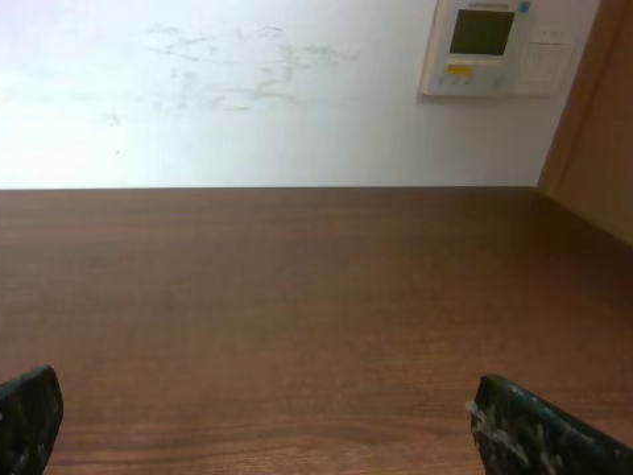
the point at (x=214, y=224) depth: 51 centimeters
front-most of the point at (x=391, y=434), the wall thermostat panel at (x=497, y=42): The point at (x=391, y=434)
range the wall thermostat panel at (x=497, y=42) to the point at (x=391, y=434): 53 centimeters
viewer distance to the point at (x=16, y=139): 51 centimeters
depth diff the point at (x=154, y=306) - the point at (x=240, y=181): -25 centimeters
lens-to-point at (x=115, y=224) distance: 49 centimeters
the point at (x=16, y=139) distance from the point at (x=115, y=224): 19 centimeters
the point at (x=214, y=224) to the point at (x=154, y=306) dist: 16 centimeters
